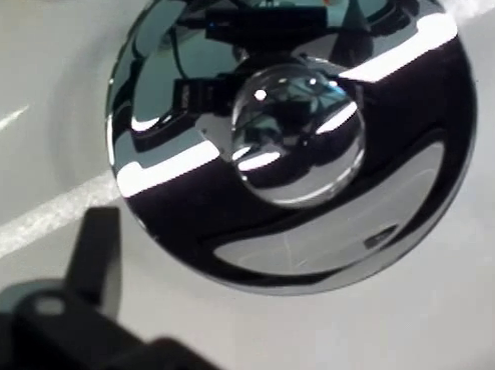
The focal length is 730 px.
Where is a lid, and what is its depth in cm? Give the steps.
Location: (294, 83)
Edges: (108, 115), (474, 115)
Span in the image = 474 - 108 = 366 px
Actual span ≈ 11.2 cm
Distance from the camera = focal length * actual span / span in the image = 730 * 11.2 / 366 = 22.3 cm
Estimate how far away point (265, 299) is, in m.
0.29
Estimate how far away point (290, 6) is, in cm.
22.0
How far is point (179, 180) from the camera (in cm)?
23.6
